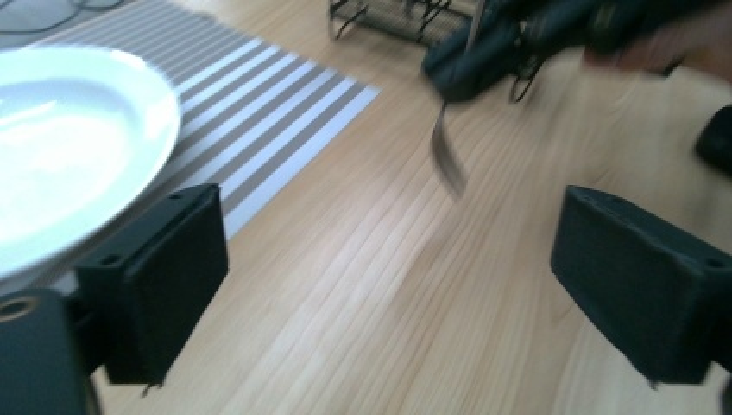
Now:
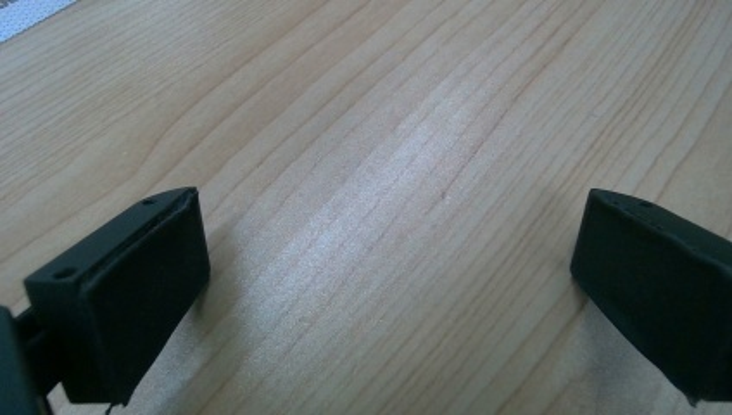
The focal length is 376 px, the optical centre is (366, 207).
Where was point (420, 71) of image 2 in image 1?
[339, 391]
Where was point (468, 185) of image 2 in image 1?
out of view
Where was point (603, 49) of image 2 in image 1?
[451, 349]
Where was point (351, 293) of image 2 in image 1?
out of view
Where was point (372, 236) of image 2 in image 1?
out of view
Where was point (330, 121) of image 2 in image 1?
out of view
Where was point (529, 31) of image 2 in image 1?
[405, 343]
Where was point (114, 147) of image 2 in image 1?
out of view
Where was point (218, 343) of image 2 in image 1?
out of view
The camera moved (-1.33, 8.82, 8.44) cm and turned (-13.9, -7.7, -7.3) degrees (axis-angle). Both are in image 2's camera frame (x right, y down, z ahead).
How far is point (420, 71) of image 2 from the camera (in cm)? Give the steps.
Same point in image 1: (339, 391)
Lens distortion: small
Corrected for the turn = (339, 391) rotated by (13.9, 7.7, 7.3) degrees = (374, 286)
Disparity in y = 286 − 71 = 215 px
Pixels from centre = 286 − 207 = 79 px
Depth = (focal length × move down − pixels from centre × move ahead) ÷ disparity = (376 × 8.82 − 79 × 8.44) ÷ 215 = (3316.32 − 666.76) ÷ 215 = 2649.56 ÷ 215 = 12.3 cm
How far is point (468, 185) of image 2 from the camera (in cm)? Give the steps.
Same point in image 1: out of view, so can't triangulate
Depth ≈ 10.7 cm
